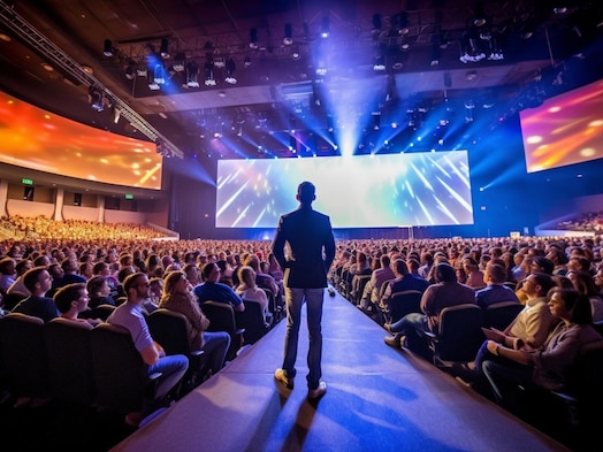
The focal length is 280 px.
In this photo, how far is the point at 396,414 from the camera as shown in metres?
2.08

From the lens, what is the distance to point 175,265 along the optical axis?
493 centimetres

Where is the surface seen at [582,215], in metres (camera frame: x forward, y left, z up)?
(16.59, -16.18, 0.61)

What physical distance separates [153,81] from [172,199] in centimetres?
1324

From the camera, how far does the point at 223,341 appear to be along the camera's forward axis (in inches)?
113

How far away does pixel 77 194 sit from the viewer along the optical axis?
20.7 metres

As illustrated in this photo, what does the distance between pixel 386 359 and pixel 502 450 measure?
1350 millimetres

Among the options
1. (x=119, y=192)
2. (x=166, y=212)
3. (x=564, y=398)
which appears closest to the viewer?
(x=564, y=398)

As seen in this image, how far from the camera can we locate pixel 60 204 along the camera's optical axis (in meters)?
19.3

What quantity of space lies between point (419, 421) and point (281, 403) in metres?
1.01

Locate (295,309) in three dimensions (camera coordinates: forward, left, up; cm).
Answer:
(241, 6, -72)

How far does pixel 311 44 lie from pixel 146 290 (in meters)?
9.20

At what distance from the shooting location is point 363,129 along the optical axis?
1601 cm

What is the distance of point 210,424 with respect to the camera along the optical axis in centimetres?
193

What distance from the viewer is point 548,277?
98.7 inches

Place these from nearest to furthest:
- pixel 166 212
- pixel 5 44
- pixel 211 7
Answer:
pixel 211 7
pixel 5 44
pixel 166 212

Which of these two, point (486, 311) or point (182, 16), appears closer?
point (486, 311)

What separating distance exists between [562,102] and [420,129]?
5.76 m

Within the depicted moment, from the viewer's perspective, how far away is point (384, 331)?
3.99 metres

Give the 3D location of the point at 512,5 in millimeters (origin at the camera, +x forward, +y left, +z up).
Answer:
(8021, -5901, 6193)

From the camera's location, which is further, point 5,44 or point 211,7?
point 5,44

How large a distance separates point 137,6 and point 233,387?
34.6ft

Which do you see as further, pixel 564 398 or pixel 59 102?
pixel 59 102
